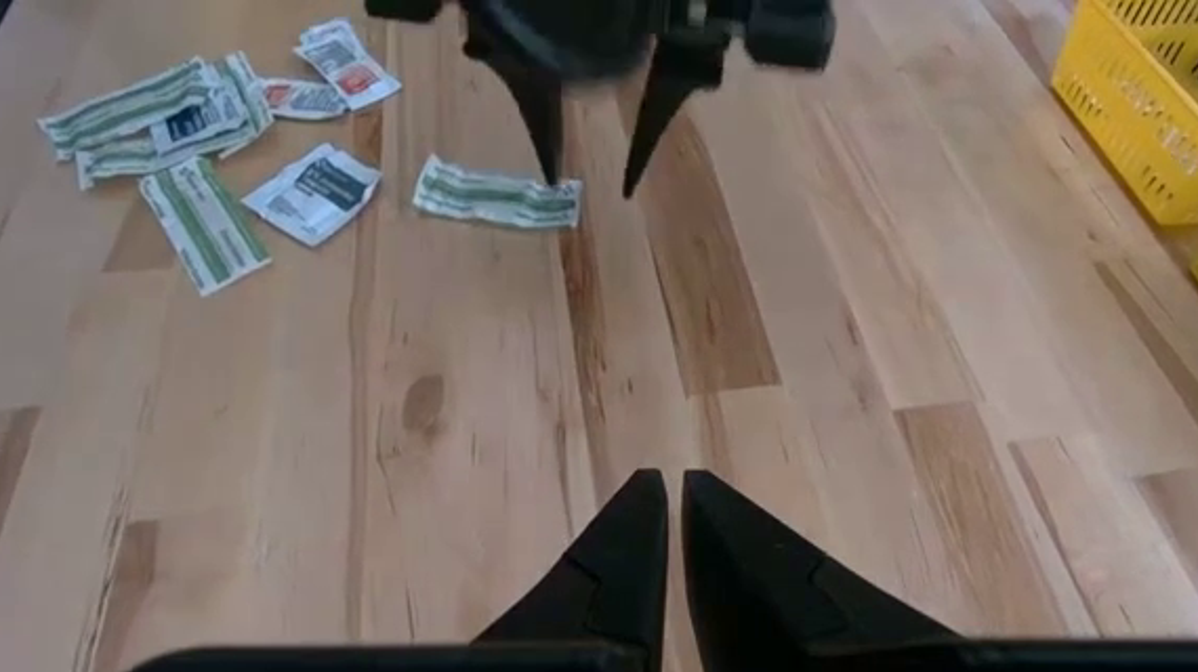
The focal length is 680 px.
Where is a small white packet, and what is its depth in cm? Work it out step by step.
Pixel: (316, 196)
Edge pixels: (275, 226), (356, 162)
Size in the image = √((356 − 275)² + (226 − 162)²) = 103 px
Physical size ≈ 5.3 cm
Depth = focal length × physical size / size in the image = 680 × 5.3 / 103 = 35.0 cm
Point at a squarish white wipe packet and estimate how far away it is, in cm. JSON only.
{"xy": [331, 49], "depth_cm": 39.9}
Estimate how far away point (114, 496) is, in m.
0.256
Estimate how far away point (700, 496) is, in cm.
9.4
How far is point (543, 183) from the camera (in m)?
0.353
